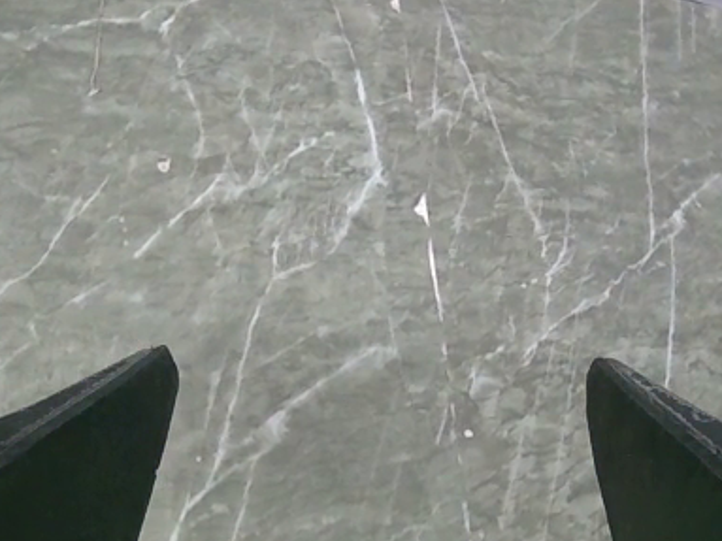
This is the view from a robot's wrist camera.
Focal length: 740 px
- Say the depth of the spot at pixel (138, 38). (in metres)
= 0.518
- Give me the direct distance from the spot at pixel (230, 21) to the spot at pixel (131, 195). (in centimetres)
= 16.7
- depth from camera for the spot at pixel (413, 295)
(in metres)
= 0.492
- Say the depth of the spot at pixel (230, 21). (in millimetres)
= 549
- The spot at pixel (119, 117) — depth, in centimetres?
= 48.6
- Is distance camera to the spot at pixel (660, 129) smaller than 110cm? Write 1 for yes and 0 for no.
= 1
